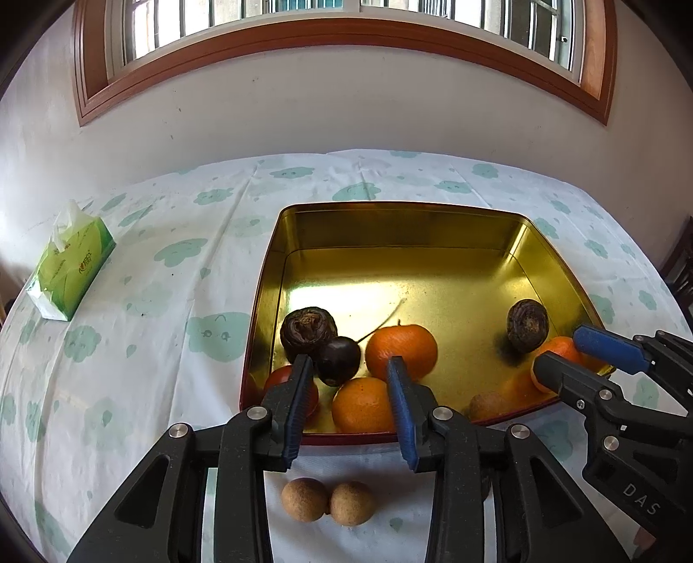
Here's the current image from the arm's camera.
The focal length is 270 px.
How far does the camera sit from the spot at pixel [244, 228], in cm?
It's 27.3 cm away.
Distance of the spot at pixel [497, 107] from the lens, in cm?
Close to 44.3 cm.
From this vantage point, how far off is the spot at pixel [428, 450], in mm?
Estimated at 61 mm.
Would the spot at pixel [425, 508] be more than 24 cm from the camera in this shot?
nope
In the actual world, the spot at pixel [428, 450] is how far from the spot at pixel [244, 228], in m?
0.276 m or so.
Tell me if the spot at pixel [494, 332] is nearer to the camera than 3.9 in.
nope
